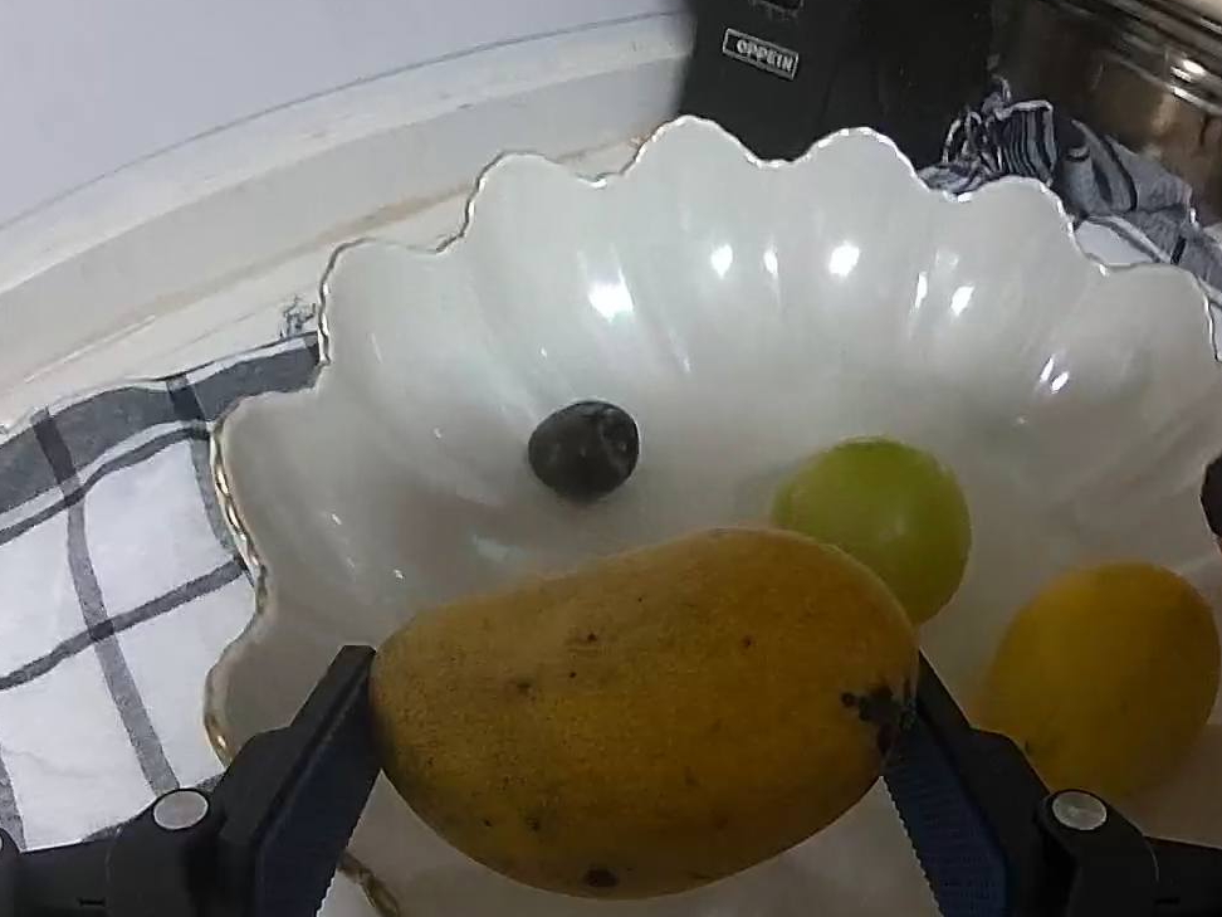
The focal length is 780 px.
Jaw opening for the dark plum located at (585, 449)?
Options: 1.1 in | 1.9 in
1.1 in
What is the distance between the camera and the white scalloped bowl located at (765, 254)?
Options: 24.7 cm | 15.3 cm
24.7 cm
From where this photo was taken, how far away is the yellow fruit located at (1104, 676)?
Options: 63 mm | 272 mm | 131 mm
131 mm
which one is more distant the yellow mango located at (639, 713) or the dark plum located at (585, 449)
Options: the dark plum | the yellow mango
the dark plum
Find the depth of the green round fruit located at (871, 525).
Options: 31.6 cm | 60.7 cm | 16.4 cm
16.4 cm
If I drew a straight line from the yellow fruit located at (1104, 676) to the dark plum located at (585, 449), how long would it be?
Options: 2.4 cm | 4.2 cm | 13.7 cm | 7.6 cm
13.7 cm
